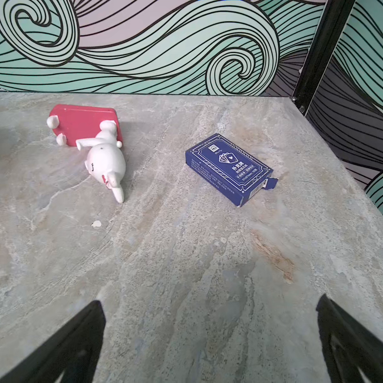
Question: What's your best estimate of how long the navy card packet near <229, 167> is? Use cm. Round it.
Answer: 9 centimetres.

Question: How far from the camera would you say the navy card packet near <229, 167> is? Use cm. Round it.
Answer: 26 centimetres.

